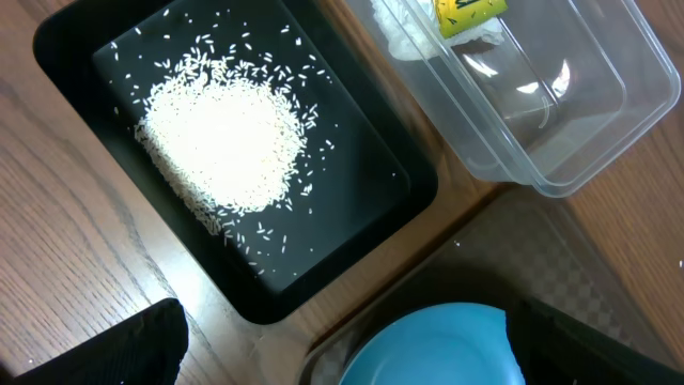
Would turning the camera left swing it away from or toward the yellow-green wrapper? away from
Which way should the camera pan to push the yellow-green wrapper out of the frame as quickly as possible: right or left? left
